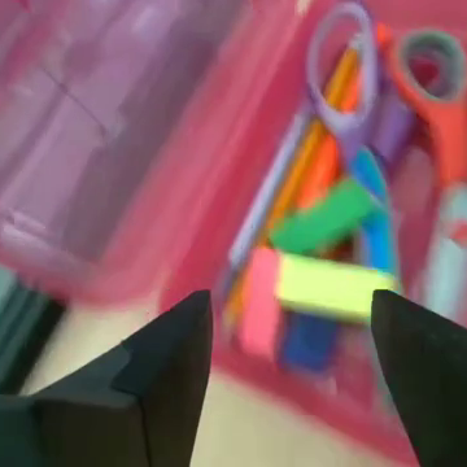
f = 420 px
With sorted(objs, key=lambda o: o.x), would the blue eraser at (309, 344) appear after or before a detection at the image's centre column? After.
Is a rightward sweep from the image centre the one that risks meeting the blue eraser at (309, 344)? Yes.
